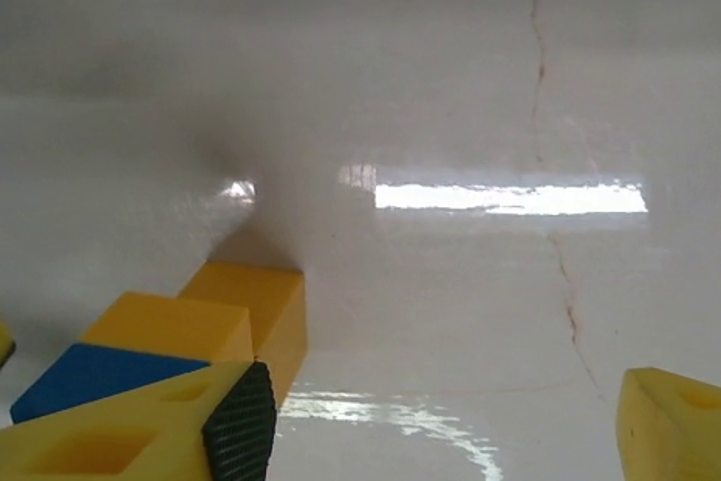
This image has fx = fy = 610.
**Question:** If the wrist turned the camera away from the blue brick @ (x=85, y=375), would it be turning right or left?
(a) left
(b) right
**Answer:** b

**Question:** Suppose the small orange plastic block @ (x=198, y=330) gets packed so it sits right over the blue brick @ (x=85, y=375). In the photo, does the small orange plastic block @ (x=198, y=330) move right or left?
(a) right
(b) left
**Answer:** b

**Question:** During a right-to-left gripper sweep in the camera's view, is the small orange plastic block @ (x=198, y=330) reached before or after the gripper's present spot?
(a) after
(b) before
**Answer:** a

